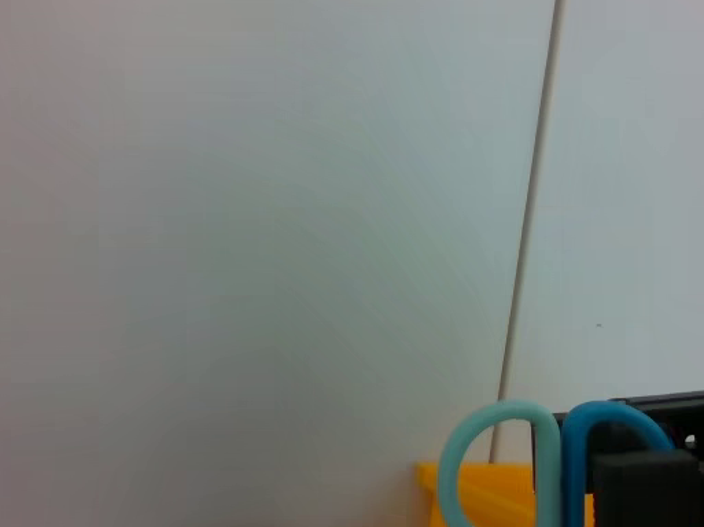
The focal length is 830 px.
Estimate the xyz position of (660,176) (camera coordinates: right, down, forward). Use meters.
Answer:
(0.210, -0.059, 0.572)

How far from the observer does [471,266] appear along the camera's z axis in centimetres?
48.8

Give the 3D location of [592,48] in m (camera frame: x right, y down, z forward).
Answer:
(0.149, -0.134, 0.526)

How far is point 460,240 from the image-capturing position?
48.2cm

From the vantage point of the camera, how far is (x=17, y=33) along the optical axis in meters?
0.350

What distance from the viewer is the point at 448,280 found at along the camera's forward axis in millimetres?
479

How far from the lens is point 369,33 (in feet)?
1.441

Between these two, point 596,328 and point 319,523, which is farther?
point 596,328

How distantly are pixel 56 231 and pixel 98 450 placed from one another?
101 mm

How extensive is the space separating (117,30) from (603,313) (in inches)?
13.83

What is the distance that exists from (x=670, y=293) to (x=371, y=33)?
29.7 centimetres

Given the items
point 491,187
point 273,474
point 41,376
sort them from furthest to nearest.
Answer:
point 491,187, point 273,474, point 41,376

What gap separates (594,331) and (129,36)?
1.129ft

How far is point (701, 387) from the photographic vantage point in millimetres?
624

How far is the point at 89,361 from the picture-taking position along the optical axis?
1.231 ft

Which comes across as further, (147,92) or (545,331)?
(545,331)

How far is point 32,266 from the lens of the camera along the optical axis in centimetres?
36.0

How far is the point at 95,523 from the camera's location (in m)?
0.382

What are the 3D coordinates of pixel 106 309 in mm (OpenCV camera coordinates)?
(-111, 21, 378)

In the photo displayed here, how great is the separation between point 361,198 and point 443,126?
6.7 cm

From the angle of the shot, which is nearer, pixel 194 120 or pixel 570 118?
pixel 194 120

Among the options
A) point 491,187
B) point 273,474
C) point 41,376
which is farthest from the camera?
point 491,187

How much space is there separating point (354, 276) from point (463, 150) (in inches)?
3.94
